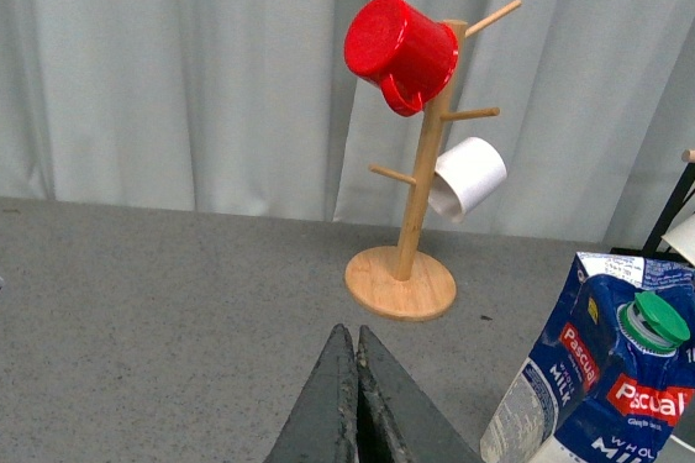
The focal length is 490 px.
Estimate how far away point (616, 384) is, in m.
0.26
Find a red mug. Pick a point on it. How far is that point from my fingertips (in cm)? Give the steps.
Where the fingertips would meet: pixel (349, 343), depth ≈ 10.2 cm
Red mug: pixel (405, 53), depth ≈ 38.1 cm
Ahead = object depth − fingertip depth = 38.1 − 10.2 = 27.9 cm
Right of the fingertips ≈ 7.2 cm
Down from the fingertips ≈ -17.3 cm
Distance = √(ahead² + right² + down²) = √(27.9² + 7.2² + (-17.3)²) = 33.6 cm
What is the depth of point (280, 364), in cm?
47.5
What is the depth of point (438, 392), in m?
0.46
